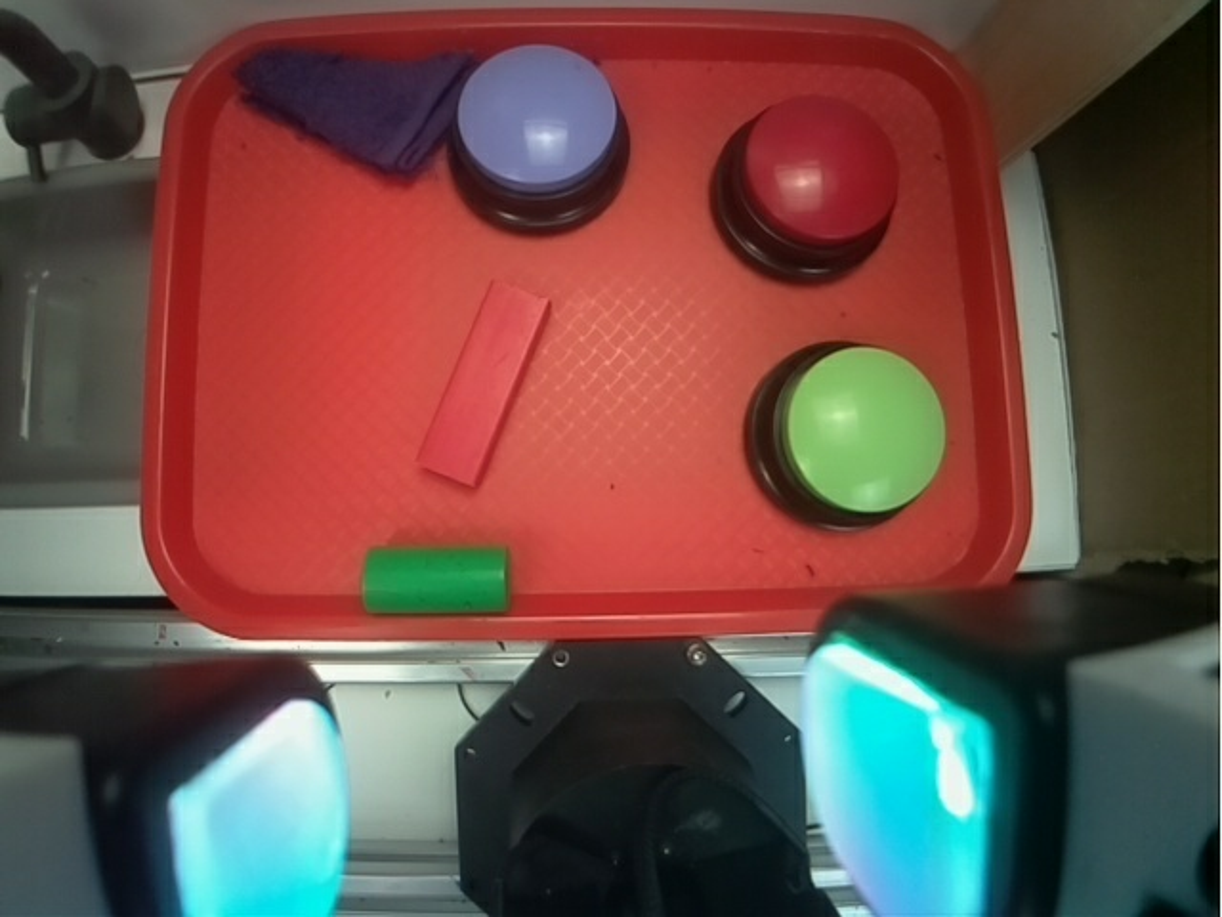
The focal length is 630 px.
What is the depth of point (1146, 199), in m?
0.25
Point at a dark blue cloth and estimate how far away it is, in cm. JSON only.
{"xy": [356, 100], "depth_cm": 29.0}
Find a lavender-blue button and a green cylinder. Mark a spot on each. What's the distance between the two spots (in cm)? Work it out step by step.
Lavender-blue button: at (539, 123), depth ≈ 26.7 cm
Green cylinder: at (438, 579), depth ≈ 25.8 cm
Difference across the image ≈ 19.9 cm
Depth difference = 26.7 - 25.8 = 0.9 cm
Straight-line distance = √(difference across the image² + depth difference²) = √(19.9² + 0.9²) = 19.9 cm
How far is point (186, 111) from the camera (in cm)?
28.3
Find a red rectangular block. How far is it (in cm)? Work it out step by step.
Location: (485, 379)
Opposite edges: (445, 476), (523, 291)
Size in pixels = √((523 - 445)² + (476 - 291)²) = 201 px
Actual size ≈ 8.9 cm
Depth = focal length · actual size / size in pixels = 630 · 8.9 / 201 = 27.9 cm
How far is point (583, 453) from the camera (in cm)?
28.9
